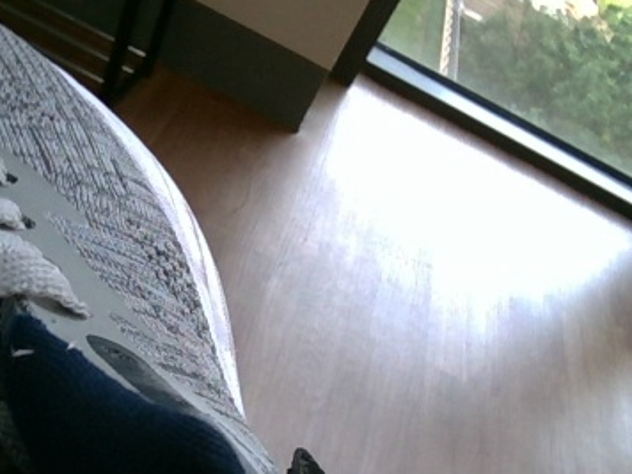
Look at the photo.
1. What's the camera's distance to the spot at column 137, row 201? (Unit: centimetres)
14.6 cm
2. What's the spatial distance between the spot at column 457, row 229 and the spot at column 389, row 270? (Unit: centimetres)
22.0 cm
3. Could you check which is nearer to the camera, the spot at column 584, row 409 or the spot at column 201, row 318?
The spot at column 201, row 318
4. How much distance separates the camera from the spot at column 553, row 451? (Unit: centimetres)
89.3 cm
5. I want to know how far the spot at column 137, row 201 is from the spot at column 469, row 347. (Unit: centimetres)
86.7 cm
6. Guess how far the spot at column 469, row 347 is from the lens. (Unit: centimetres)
96.5 cm
